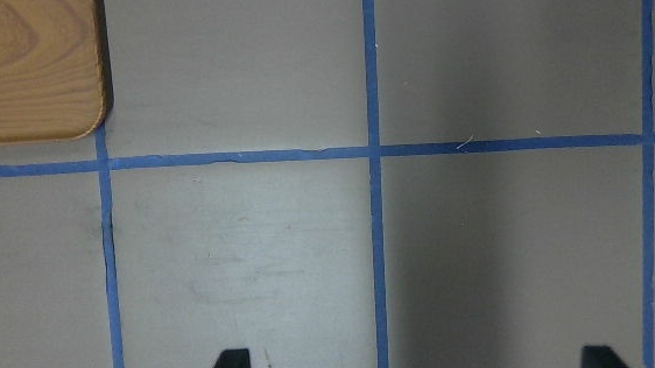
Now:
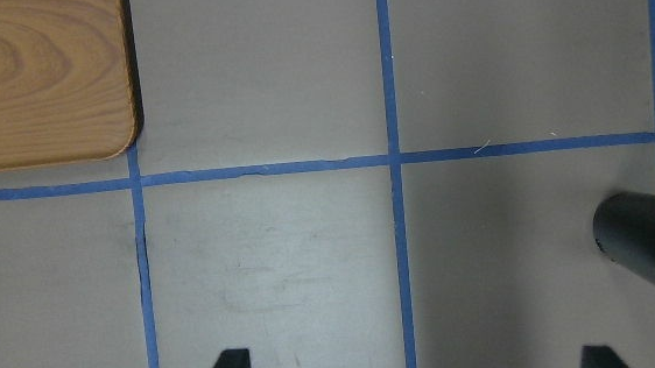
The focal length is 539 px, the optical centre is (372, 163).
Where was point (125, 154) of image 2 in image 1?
[92, 135]
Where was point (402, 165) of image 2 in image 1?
[382, 158]
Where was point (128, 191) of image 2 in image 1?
[95, 174]
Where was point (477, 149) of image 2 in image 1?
[459, 145]
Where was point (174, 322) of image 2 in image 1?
[140, 311]
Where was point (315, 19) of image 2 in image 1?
[297, 1]
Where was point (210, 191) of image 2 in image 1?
[181, 177]
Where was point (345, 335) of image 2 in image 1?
[317, 330]
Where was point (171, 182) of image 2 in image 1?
[141, 166]
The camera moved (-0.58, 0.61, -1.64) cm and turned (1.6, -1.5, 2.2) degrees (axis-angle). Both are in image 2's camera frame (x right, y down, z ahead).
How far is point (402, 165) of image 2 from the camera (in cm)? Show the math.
In image 1: (382, 158)
Lens distortion: small
With the camera's turn undone = (382, 158) rotated by (-1.6, 1.5, -2.2) degrees = (396, 172)
Shift in y = 172 - 165 = 7 px, too small to triangulate
Depth by eye ~ 49.5 cm
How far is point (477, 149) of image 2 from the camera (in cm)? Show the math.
In image 1: (459, 145)
Lens distortion: small
With the camera's turn undone = (459, 145) rotated by (-1.6, 1.5, -2.2) degrees = (473, 156)
Shift in y = 156 - 149 = 7 px, too small to triangulate
Depth by eye ~ 49.2 cm
